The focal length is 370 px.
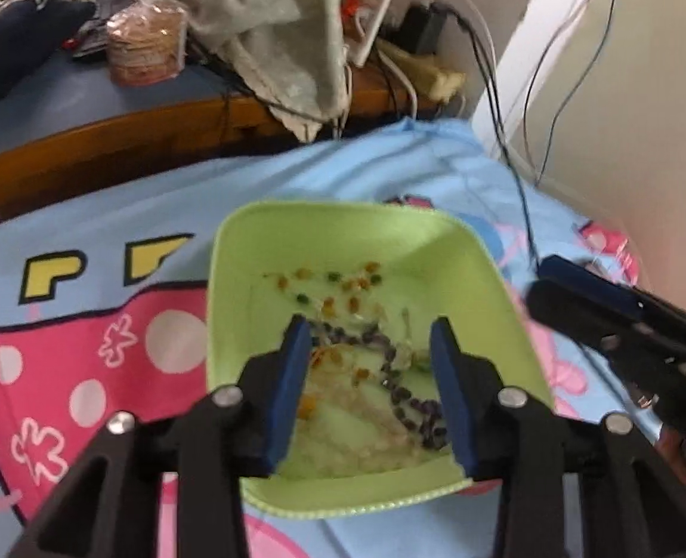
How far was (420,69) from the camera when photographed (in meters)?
0.383

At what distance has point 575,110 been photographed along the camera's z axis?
412mm

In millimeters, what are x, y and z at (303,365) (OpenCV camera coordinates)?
(-12, 26, 108)

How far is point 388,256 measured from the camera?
0.847 feet

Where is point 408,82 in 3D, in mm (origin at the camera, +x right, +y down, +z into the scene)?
(76, -232, 387)

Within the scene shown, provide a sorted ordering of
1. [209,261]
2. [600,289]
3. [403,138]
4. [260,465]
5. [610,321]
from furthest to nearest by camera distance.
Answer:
[403,138] > [209,261] > [600,289] > [610,321] > [260,465]

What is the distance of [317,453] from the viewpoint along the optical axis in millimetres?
181

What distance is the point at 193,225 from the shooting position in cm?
25.5

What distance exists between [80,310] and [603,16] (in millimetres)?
663

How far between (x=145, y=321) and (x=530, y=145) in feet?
1.817

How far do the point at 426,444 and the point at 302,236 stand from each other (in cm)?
14.7

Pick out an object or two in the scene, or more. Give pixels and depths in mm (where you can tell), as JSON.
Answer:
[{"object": "cluttered wooden desk", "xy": [65, 151], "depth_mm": 234}, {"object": "light green tray", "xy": [483, 294], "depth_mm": 229}, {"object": "sheet", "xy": [65, 341], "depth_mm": 178}, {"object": "dark bead strand", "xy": [412, 401]}]

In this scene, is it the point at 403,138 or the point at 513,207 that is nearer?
the point at 513,207

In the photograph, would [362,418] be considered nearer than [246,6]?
Yes

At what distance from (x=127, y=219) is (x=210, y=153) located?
0.115m

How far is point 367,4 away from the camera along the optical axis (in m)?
0.409

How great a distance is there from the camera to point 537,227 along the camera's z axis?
35.1 centimetres

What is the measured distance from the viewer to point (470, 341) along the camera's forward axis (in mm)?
235
